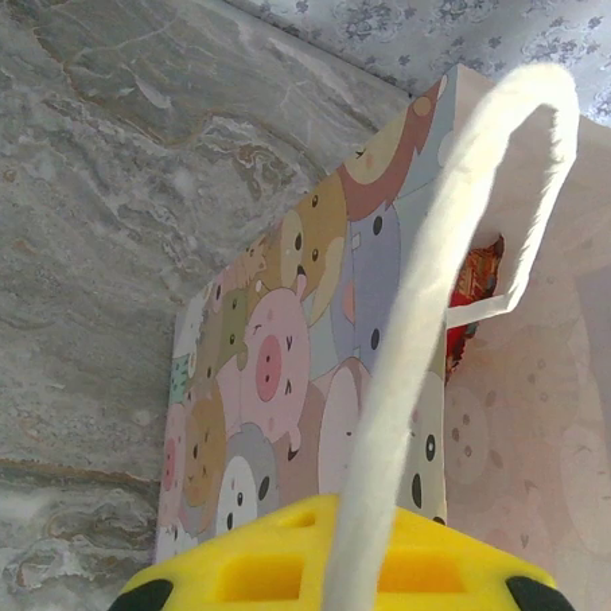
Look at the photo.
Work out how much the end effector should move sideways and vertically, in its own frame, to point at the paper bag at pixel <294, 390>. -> 0.5 inches to the left, 1.0 inches down.
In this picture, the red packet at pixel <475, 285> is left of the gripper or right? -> Right.
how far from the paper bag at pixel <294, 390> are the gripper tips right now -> Around 3.5 inches.
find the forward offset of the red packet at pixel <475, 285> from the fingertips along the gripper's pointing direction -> Around 5.8 inches.
